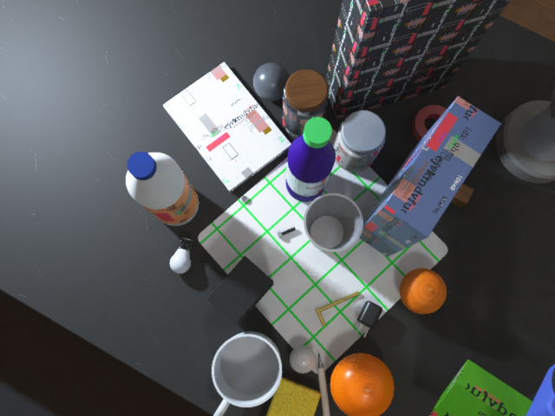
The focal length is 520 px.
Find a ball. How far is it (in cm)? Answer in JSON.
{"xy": [303, 359], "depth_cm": 69.6}
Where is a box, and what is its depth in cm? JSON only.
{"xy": [428, 178], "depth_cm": 57.1}
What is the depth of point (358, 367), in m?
0.66
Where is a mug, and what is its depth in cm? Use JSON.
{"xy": [246, 371], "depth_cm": 72.5}
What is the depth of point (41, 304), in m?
0.75
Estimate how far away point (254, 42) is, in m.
0.83
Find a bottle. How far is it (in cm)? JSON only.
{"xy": [310, 161], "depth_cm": 61.1}
